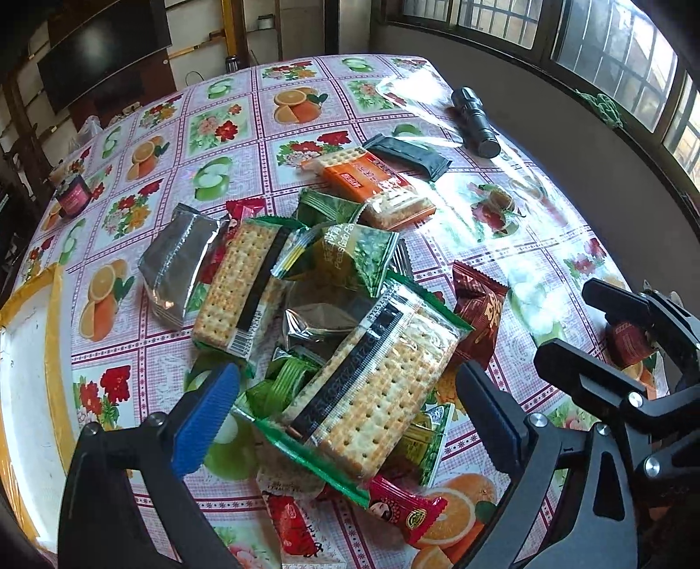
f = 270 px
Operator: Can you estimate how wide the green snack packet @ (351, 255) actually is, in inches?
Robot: Somewhere near 1.4 inches.
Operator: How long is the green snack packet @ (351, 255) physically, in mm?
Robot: close to 55 millimeters
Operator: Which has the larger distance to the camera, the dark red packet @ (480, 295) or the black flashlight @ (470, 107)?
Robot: I think the black flashlight.
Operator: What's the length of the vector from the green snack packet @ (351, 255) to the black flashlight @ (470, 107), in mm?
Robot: Straight line: 345 millimeters.
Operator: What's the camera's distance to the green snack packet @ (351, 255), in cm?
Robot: That's 14.0 centimeters.
